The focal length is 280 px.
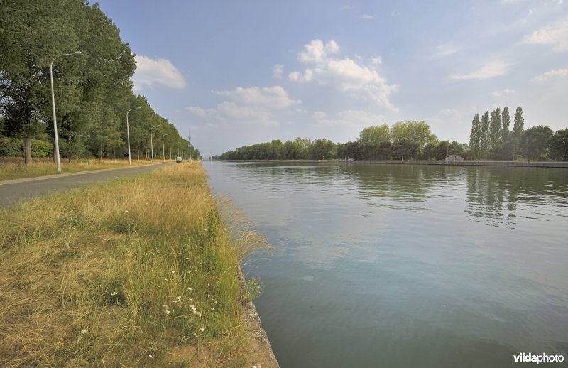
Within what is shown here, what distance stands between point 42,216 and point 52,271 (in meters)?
3.63

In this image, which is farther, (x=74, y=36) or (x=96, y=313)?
(x=74, y=36)

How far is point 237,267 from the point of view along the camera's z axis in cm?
622

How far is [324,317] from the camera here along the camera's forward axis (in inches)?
208

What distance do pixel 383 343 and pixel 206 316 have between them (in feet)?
9.73

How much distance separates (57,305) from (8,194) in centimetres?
1327

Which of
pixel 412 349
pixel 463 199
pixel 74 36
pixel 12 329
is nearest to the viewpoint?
pixel 12 329

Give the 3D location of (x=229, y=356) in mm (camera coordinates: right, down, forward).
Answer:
(-630, 2004, 3223)

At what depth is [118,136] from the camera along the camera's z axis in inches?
2415

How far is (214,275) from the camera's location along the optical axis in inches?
196

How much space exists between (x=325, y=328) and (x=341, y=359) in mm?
740

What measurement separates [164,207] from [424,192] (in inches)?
850

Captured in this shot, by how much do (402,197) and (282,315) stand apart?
58.6 ft

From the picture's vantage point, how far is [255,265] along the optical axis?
789 centimetres

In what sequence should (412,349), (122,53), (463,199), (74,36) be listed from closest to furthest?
(412,349) < (463,199) < (74,36) < (122,53)

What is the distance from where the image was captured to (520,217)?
1409cm

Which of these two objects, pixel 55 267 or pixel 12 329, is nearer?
pixel 12 329

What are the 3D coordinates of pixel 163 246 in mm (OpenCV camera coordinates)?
(-2680, 1383, 6191)

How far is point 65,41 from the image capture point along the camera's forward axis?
901 inches

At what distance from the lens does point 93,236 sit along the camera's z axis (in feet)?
21.8

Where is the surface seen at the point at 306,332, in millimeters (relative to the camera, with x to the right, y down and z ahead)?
(390, 2581, 4848)

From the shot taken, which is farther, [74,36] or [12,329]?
[74,36]

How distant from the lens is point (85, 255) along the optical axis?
533 cm
